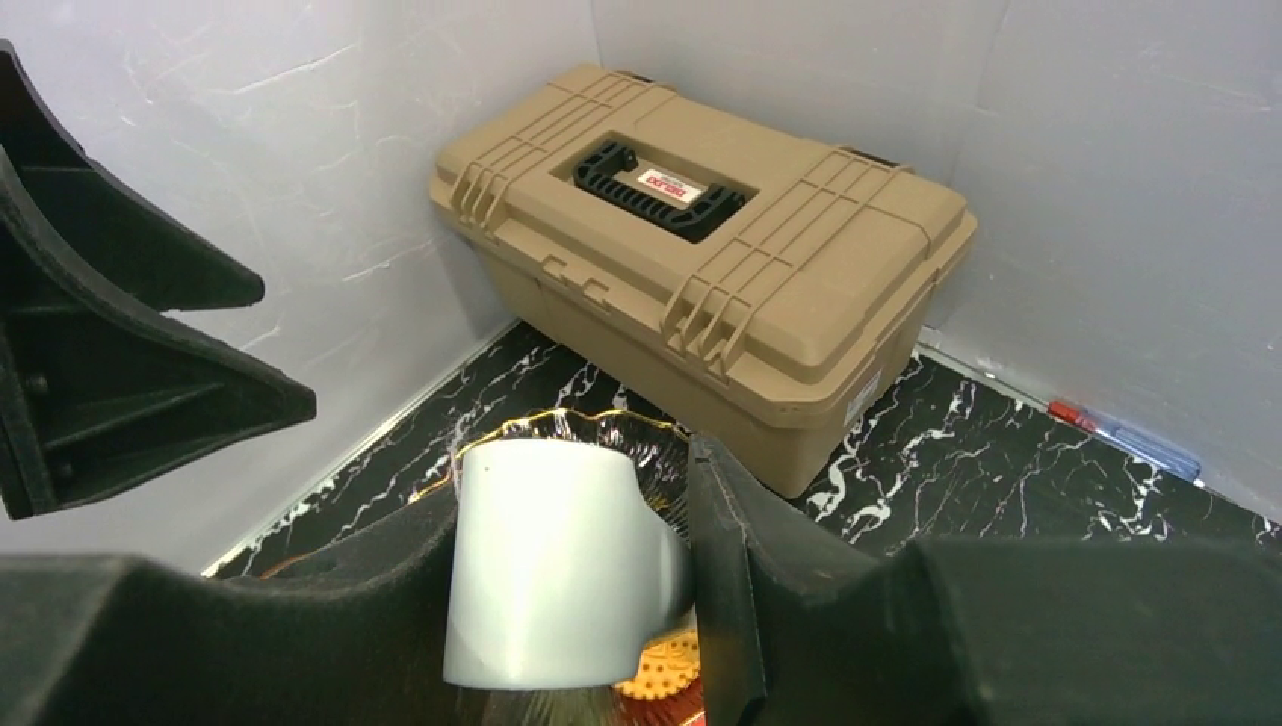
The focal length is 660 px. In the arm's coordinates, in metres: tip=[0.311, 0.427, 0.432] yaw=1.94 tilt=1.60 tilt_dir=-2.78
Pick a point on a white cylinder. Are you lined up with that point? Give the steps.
White cylinder: at (572, 581)
Where the gripper would land, going straight down: (690, 694)
Offset right in the picture ≈ 0.002 m
Offset up in the picture ≈ -0.046 m, after correcting for the viewing angle (in raw pixels, the point is above the landing spot)
Picture right, in the arm's axes = (cos(yaw), sin(yaw)) = (cos(1.94), sin(1.94)) = (-0.361, 0.933)
Picture up, in the arm's axes = (-sin(yaw), cos(yaw)) = (-0.933, -0.361)
Move = offset right × picture right + offset up × picture up = 0.002 × (-0.361, 0.933) + (-0.046) × (-0.933, -0.361) = (0.042, 0.018) m
Goal = tip + move = (0.311, 0.427) + (0.042, 0.018) = (0.353, 0.445) m
Length of the move = √(0.042² + 0.018²) = 0.046 m
Lined up (within 0.02 m)? 0.046 ≥ 0.02, so no
